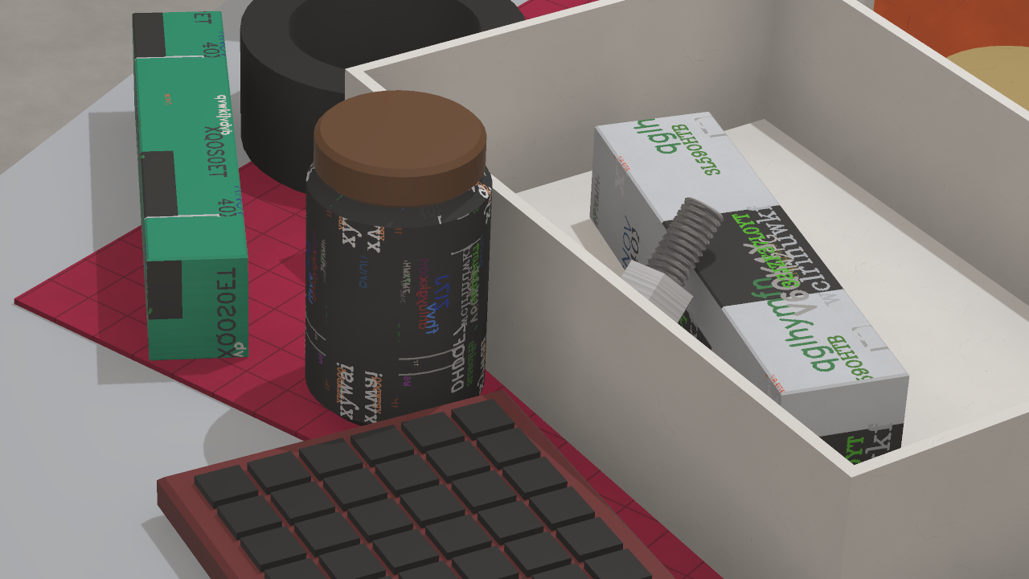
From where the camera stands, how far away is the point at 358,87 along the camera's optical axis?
4.032 ft

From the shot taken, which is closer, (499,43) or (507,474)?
(507,474)

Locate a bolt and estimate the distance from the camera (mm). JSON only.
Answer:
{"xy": [675, 258], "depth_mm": 1174}

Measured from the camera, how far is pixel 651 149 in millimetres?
1254

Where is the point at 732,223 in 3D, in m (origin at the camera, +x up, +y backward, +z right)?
(0.024, -1.210, 0.078)

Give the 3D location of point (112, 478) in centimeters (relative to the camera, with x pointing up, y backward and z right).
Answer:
(-6.4, -114.2, -13.6)

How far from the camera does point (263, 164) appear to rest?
131.5 centimetres

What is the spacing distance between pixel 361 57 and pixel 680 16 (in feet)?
0.46

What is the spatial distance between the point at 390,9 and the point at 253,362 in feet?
0.70

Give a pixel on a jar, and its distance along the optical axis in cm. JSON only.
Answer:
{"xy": [396, 256], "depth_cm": 112.4}

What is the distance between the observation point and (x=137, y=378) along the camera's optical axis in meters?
1.20

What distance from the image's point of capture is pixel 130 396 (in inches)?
46.66

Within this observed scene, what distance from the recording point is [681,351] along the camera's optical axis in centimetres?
108.8

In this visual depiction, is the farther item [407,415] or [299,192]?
[299,192]

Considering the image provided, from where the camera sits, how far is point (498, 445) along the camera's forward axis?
1.13 metres

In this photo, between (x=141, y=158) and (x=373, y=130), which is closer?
(x=373, y=130)

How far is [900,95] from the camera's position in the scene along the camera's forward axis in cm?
128.0

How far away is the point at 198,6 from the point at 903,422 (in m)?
1.83

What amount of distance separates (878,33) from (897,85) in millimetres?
21
